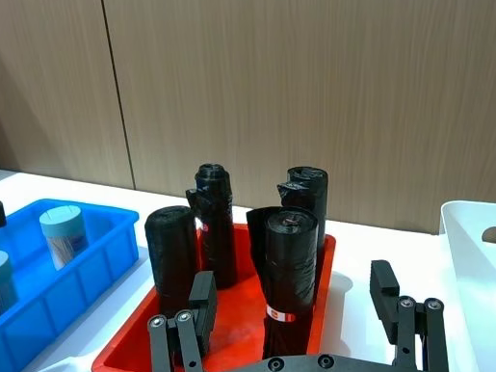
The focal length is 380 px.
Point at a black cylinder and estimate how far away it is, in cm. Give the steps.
Pixel: (171, 225)
Endpoints: (151, 264), (196, 258)
Span in the image = sqrt((196 - 151)**2 + (264 - 258)**2) = 45 px
Actual span ~ 4.0 cm
Depth = focal length * actual span / span in the image = 380 * 4.0 / 45 = 33.8 cm
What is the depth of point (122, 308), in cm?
45.9
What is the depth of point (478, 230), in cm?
46.3
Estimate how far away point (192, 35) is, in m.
0.612
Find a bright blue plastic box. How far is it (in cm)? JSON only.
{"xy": [53, 298], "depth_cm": 40.4}
